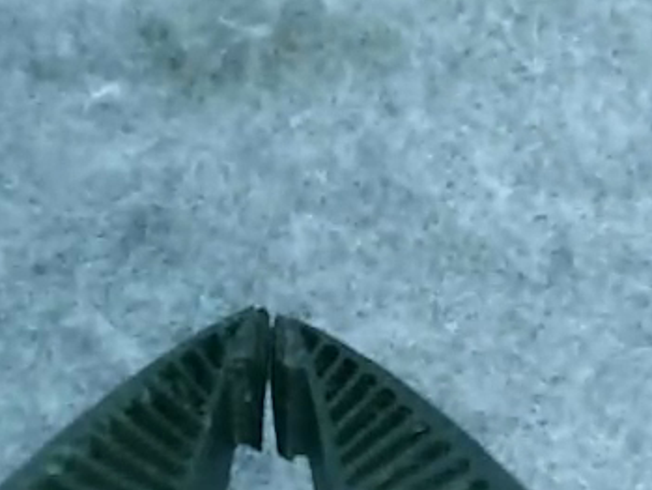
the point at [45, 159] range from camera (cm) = 13.9
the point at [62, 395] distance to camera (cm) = 13.6
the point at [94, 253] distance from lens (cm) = 13.8
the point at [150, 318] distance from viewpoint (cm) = 13.7
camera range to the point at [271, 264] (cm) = 13.8
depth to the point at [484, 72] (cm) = 14.1
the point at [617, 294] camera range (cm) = 13.9
